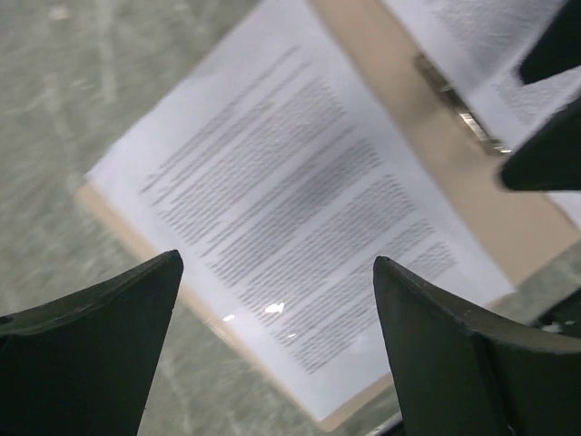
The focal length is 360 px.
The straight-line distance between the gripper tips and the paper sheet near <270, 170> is 14 centimetres.
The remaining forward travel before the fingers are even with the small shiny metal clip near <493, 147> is 14 centimetres.
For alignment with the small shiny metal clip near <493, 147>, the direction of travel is right.
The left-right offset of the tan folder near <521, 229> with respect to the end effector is 20 centimetres right.
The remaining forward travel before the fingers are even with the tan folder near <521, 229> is 10 centimetres.
